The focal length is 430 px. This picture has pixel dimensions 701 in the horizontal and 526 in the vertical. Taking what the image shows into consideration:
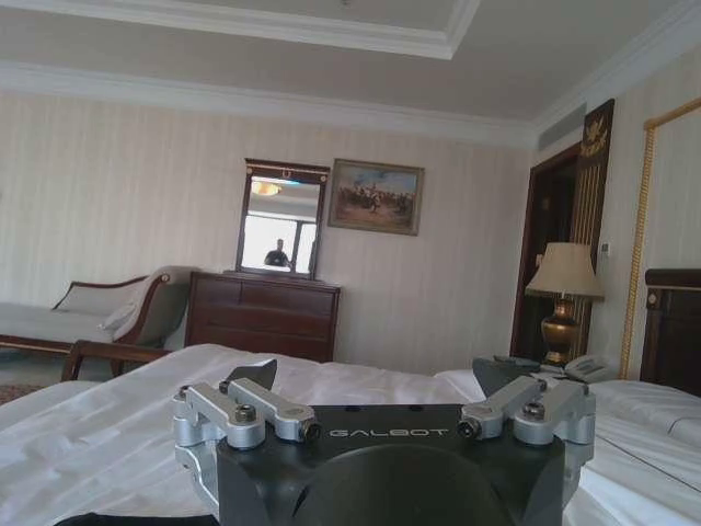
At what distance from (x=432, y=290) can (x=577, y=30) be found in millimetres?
2158

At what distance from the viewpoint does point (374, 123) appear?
381.3 centimetres

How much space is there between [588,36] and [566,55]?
0.709 ft

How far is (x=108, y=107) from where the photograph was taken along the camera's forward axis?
3.76 metres

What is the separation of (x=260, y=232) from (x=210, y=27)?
1.59 m

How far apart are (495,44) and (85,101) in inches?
134.09

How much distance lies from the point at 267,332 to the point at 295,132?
1.77 meters

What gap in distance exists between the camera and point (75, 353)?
180.3 centimetres

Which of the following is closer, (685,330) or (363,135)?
(685,330)

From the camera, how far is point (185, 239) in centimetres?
376.7

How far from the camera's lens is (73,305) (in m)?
3.62

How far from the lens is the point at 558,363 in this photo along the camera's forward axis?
2481 millimetres

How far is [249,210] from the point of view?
3751mm

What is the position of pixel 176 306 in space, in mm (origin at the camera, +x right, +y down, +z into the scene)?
(-1387, 295, 3401)

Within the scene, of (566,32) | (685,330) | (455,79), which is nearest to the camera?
(685,330)

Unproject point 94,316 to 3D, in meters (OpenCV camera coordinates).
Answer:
(-2.096, 0.384, 3.487)

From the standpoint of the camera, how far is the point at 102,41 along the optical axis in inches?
122.89

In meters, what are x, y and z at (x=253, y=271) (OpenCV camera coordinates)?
(-0.859, 0.020, 3.752)

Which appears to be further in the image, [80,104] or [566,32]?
[80,104]

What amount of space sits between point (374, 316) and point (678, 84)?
101.19 inches

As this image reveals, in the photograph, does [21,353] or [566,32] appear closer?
[566,32]

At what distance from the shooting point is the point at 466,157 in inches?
150.74

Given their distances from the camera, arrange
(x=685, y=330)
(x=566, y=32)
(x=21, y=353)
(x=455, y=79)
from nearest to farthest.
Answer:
(x=685, y=330), (x=566, y=32), (x=455, y=79), (x=21, y=353)
